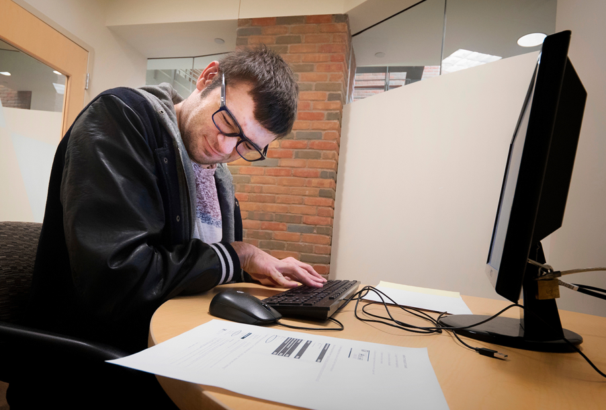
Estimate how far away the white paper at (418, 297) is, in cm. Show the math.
Endpoints: (364, 296), (472, 312)
Real size ≈ 35.1 cm
Size in the image = √((472 − 364)² + (312 − 296)²) = 109 px
Focal length ≈ 330 px
Depth = focal length × real size / size in the image = 330 × 35.1 / 109 = 106.3 cm
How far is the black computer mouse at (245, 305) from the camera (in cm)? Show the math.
Endpoints: (211, 300), (281, 317)
Real size ≈ 13.2 cm
Size in the image = √((281 − 211)² + (317 − 300)²) = 72 px
Depth = focal length × real size / size in the image = 330 × 13.2 / 72 = 60.5 cm
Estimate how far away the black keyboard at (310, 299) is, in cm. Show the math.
Endpoints: (262, 301), (359, 284)
Real size ≈ 21.4 cm
Size in the image = √((359 − 262)² + (301 − 284)²) = 98 px
Depth = focal length × real size / size in the image = 330 × 21.4 / 98 = 72.1 cm
